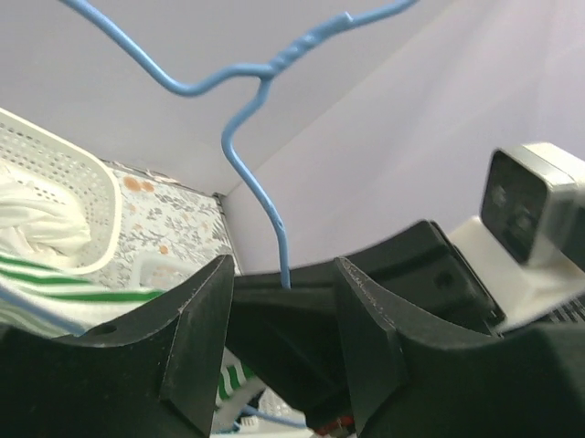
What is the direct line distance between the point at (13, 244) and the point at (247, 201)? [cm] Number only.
58.0

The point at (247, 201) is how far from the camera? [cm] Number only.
98.1

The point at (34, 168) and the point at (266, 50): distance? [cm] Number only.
45.8

